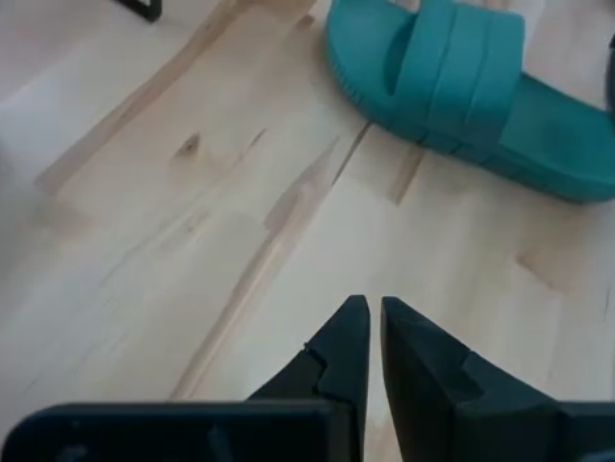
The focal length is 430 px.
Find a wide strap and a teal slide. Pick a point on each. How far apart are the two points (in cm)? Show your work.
Wide strap: at (461, 62), depth ≈ 27.2 cm
Teal slide: at (427, 65), depth ≈ 27.2 cm
Offset in the image plane ≈ 2.2 cm
Depth offset = 27.2 - 27.2 = 0.0 cm
Total distance = √(offset in the image plane² + depth offset²) = √(2.2² + 0.0²) = 2.2 cm
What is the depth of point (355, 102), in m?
0.30
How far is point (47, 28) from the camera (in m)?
0.25
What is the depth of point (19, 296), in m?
0.19
